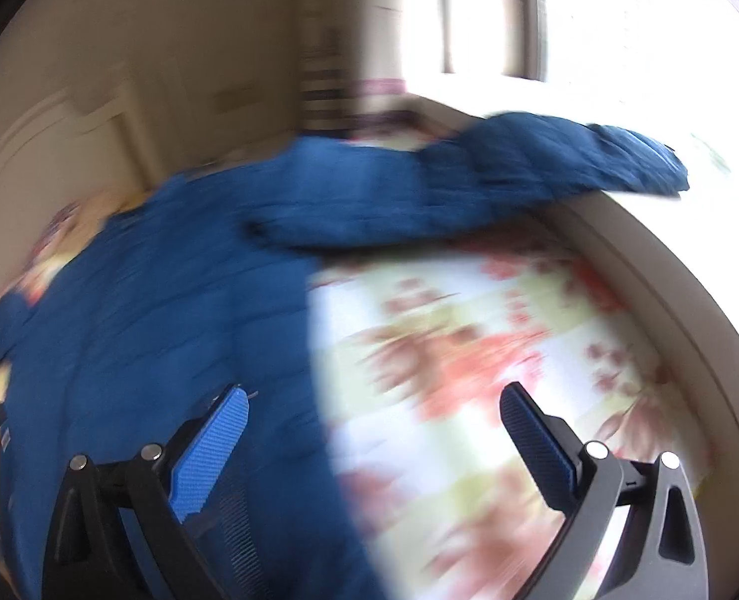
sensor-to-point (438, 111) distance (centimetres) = 38
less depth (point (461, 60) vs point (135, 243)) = point (135, 243)
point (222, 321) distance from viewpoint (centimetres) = 19
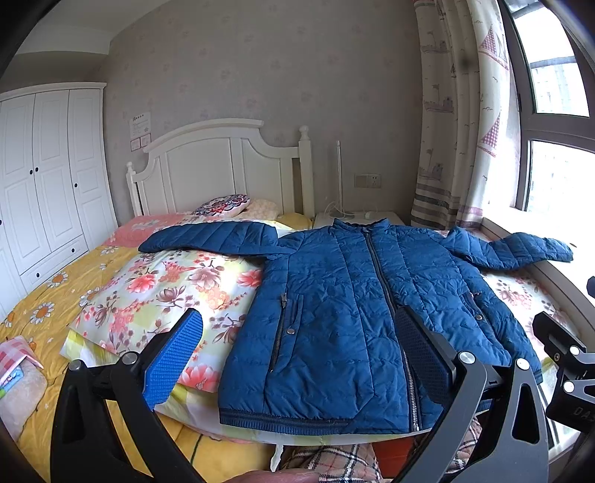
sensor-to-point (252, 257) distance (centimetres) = 62
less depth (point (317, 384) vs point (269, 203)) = point (317, 384)
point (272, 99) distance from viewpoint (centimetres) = 124
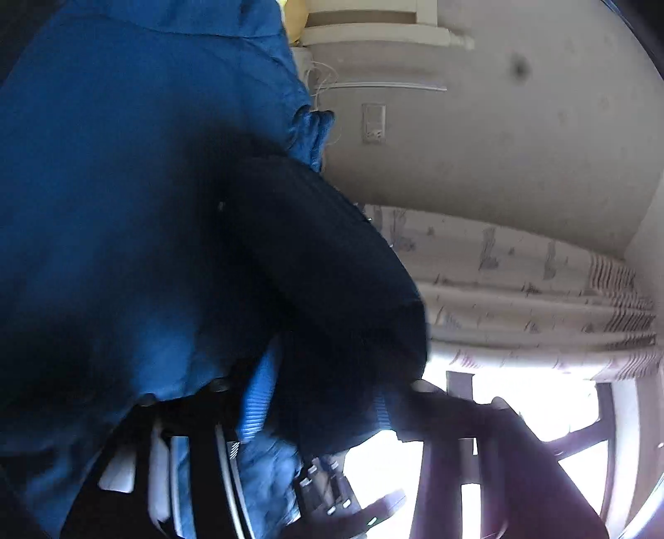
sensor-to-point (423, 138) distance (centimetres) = 83
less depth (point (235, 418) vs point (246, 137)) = point (235, 418)
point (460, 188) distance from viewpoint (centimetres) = 95
